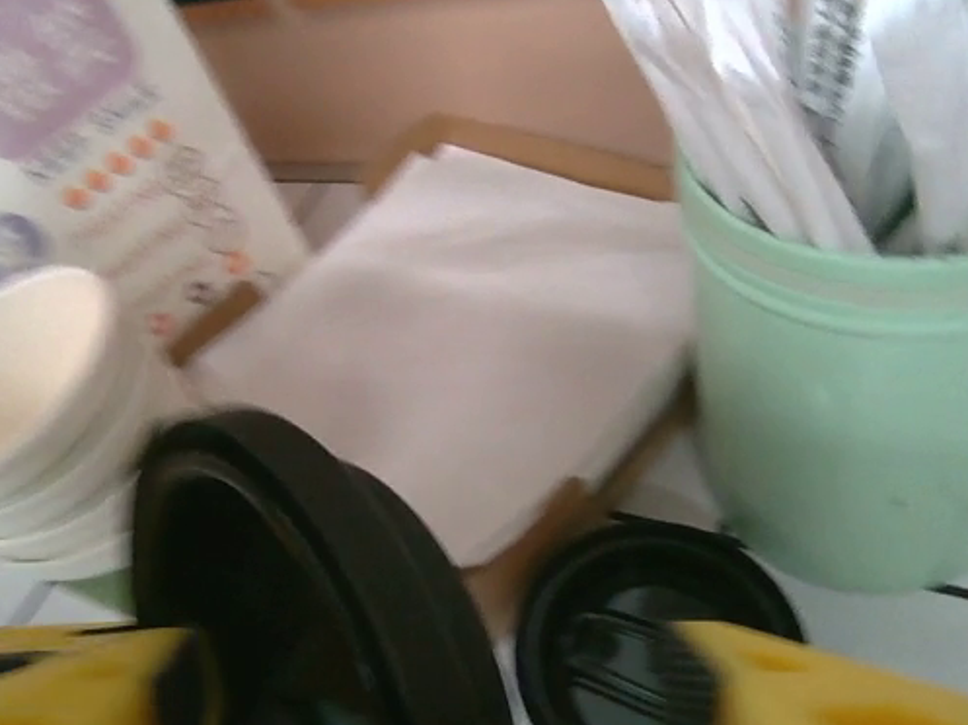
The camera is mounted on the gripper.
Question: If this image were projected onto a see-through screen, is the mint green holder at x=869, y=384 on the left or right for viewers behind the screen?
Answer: left

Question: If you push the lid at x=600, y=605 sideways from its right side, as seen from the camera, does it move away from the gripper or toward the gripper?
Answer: toward the gripper

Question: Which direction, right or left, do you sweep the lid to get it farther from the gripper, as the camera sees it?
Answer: right

